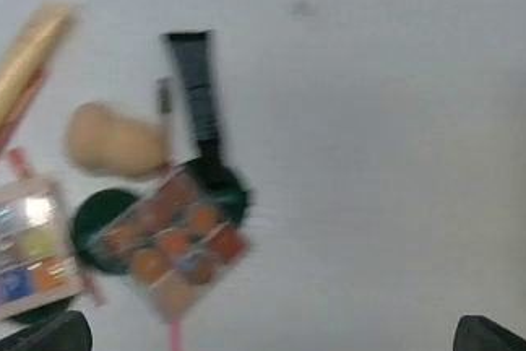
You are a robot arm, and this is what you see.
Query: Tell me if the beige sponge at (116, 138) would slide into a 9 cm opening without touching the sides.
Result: Yes
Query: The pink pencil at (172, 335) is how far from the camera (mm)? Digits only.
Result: 374
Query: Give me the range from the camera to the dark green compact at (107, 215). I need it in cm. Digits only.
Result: 37.0
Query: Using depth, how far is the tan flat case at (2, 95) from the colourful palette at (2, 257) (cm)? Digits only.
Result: 9.3
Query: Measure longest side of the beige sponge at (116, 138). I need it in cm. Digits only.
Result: 6.2
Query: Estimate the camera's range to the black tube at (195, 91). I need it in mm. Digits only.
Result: 379
